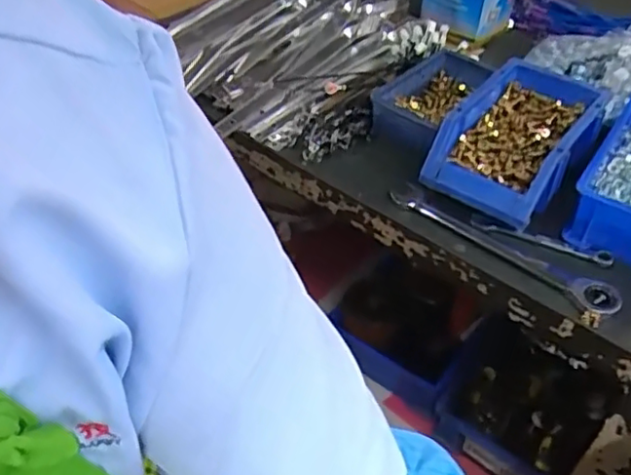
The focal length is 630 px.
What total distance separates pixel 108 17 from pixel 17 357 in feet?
0.368

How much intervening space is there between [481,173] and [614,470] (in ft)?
0.978

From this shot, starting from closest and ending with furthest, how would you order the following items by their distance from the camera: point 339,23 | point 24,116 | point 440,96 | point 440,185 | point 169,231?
point 24,116
point 169,231
point 440,185
point 440,96
point 339,23

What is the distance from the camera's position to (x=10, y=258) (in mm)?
160

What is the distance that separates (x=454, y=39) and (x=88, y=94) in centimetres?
73.3

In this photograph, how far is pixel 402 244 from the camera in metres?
0.606

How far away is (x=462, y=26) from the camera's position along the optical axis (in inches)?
33.47

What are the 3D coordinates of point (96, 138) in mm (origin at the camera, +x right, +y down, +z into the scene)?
(-63, -29, 181)

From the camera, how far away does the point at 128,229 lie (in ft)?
0.588

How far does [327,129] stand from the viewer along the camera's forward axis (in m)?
0.699

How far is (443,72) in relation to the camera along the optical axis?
0.743 metres

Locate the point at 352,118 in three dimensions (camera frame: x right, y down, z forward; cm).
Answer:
(4.2, -13.6, 71.9)

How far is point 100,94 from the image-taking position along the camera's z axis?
18.9cm

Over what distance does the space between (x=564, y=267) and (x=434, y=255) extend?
0.377ft

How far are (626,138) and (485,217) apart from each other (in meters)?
0.189

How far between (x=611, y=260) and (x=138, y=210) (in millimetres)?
498

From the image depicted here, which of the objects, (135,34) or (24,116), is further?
(135,34)

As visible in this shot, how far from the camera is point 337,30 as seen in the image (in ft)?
2.710

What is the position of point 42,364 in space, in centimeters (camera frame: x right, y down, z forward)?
(-8.0, 3.7, 18.5)

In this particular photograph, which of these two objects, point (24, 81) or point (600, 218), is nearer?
point (24, 81)

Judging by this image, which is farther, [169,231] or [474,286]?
[474,286]

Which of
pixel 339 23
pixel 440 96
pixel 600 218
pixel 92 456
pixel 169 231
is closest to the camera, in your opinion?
pixel 169 231

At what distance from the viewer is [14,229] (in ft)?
0.518
